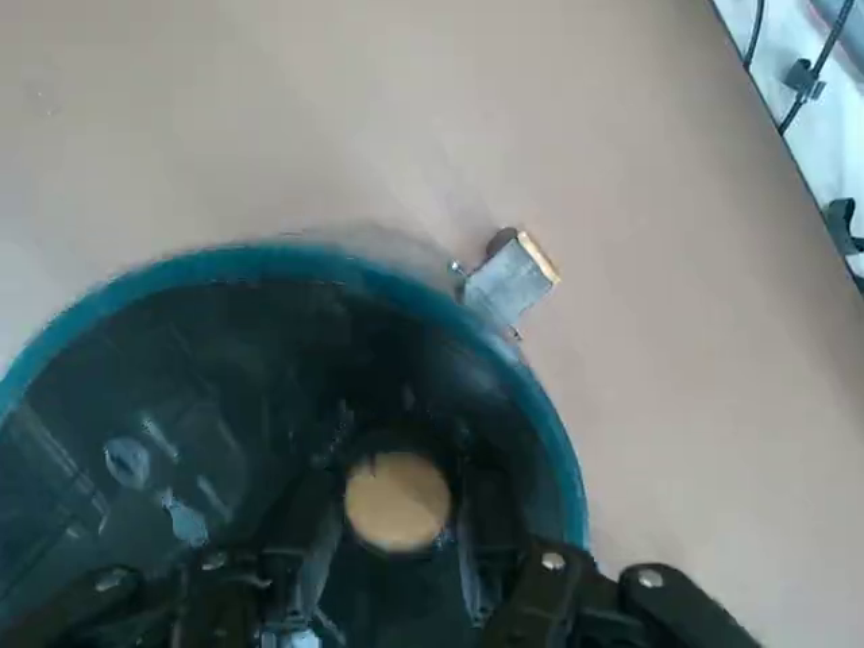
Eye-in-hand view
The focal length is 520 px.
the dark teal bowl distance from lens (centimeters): 16.2
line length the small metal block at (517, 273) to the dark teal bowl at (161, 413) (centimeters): 18.7
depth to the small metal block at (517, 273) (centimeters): 28.4
